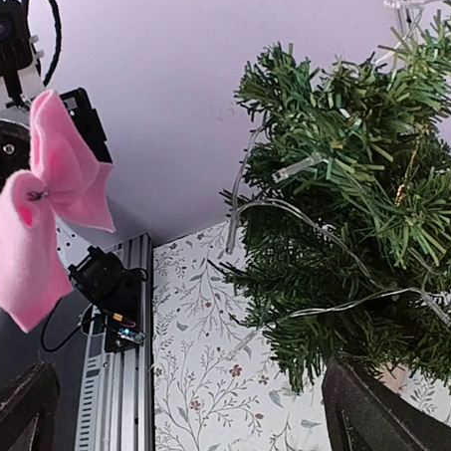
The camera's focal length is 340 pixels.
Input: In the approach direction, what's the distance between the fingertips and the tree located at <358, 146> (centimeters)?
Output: approximately 7.0 centimeters
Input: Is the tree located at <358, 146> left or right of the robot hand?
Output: right
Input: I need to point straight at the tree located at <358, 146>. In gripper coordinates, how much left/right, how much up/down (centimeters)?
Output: 7.5 centimeters to the right; 5.5 centimeters up
